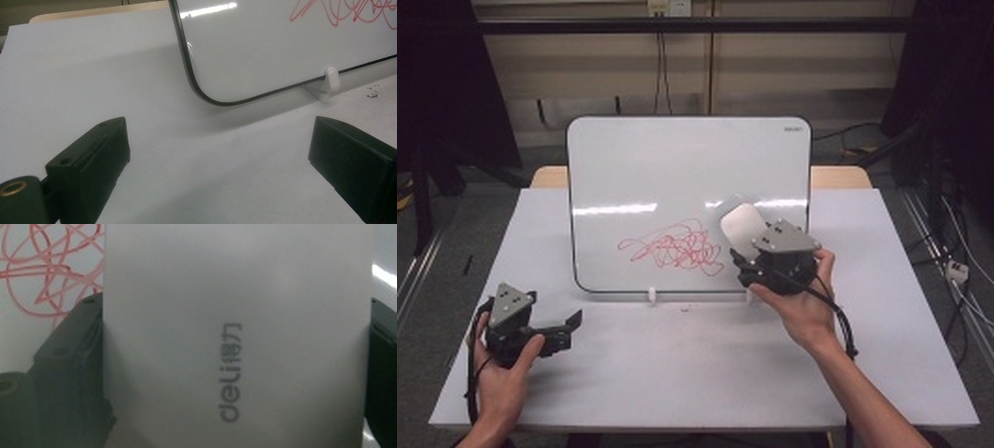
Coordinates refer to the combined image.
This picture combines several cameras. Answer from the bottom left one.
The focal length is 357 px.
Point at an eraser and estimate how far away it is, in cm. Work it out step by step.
Pixel: (236, 301)
Edge pixels: (105, 292), (370, 292)
Span in the image = 370 - 105 = 265 px
Physical span: about 5.9 cm
Depth = focal length * physical span / span in the image = 357 * 5.9 / 265 = 7.9 cm
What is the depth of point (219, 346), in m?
0.076
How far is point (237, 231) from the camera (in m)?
0.075
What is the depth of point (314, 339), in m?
0.076
